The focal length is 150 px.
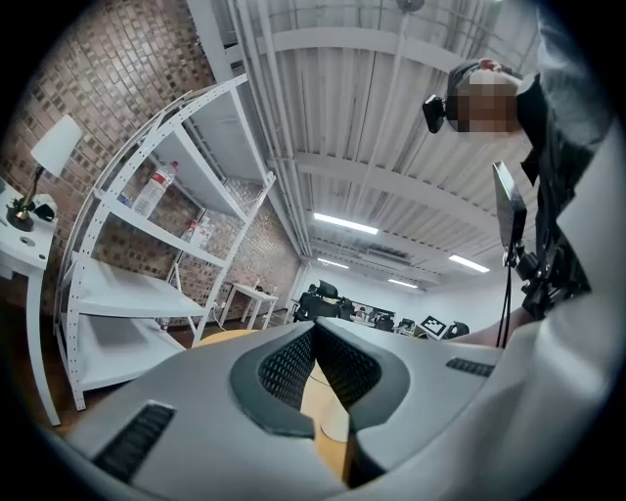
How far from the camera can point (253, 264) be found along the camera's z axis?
266.9 centimetres

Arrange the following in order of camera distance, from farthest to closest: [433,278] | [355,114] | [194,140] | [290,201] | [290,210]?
[433,278]
[290,210]
[290,201]
[355,114]
[194,140]

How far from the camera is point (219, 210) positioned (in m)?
1.166

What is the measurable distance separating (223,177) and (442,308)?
6235 mm

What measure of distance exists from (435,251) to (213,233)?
15.391 feet

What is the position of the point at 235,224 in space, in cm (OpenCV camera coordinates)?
(-110.0, -33.7, 189.0)

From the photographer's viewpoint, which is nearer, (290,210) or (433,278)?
(290,210)

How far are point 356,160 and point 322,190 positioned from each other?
38.18 inches

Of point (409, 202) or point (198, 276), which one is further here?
point (409, 202)

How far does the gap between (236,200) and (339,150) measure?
1.584 m

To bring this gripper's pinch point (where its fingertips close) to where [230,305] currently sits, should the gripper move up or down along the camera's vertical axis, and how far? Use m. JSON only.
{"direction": "down", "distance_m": 0.904}

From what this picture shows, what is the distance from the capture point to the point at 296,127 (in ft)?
5.597

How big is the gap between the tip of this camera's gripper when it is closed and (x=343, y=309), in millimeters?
2102

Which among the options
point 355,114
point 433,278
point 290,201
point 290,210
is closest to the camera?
point 355,114

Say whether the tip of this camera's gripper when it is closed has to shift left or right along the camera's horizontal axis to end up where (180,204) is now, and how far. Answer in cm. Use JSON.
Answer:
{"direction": "left", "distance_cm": 122.5}

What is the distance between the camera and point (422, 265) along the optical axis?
4.096 m

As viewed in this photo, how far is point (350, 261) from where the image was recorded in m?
4.976

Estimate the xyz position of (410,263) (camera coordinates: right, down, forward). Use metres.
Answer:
(2.912, 0.454, 4.021)

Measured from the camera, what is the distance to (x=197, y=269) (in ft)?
4.671

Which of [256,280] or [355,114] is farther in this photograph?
[256,280]

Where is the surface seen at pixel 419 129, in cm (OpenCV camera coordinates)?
(122.7, -140.2, 122.7)

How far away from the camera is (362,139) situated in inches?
63.96

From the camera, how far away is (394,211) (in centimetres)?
266.7

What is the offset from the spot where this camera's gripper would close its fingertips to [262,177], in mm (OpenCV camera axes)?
(-478, -701, 1112)

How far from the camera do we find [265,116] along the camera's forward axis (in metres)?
1.343

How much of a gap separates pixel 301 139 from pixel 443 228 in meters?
3.178

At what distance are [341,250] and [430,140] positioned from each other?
152.69 inches
